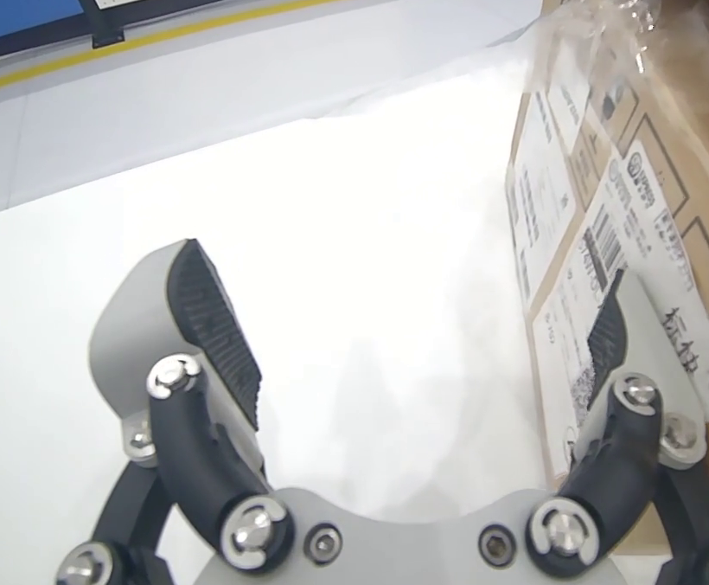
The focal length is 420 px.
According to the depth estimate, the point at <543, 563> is 6 cm from the camera.
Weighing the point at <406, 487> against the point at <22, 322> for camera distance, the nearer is the point at <406, 487>.
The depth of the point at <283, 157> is 33 cm.
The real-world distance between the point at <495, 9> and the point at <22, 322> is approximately 218 cm.
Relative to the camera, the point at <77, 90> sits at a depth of 168 cm.
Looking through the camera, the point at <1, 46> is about 179 cm away.
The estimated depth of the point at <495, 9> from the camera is 176 cm.
